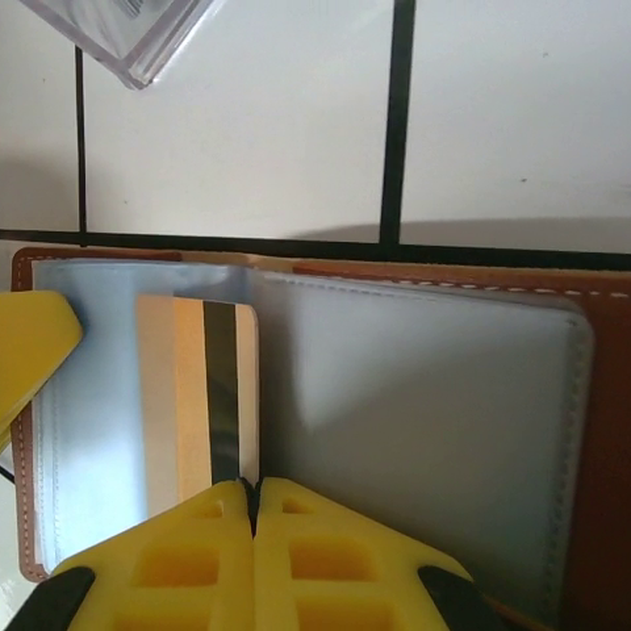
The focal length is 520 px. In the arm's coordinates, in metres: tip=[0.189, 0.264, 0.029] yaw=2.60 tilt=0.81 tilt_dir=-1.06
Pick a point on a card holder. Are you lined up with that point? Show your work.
Card holder: pixel (625, 395)
Going straight down, the gripper lands at: (320, 478)
Error right in the picture: about 0.051 m
Error up in the picture: about 0.027 m
Picture right, in the arm's axes = (cos(yaw), sin(yaw)) = (cos(2.60), sin(2.60)) = (-0.857, 0.516)
Picture up, in the arm's axes = (-sin(yaw), cos(yaw)) = (-0.516, -0.857)
Move = error right * picture right + error up * picture up = 0.051 * (-0.857, 0.516) + 0.027 * (-0.516, -0.857) = (-0.058, 0.003) m
Goal = tip + move = (0.189, 0.264) + (-0.058, 0.003) = (0.131, 0.267) m
Distance to move = sqrt((-0.058)^2 + 0.003^2) = 0.058 m
Lined up (within 0.02 m)? 0.058 >= 0.02, so no
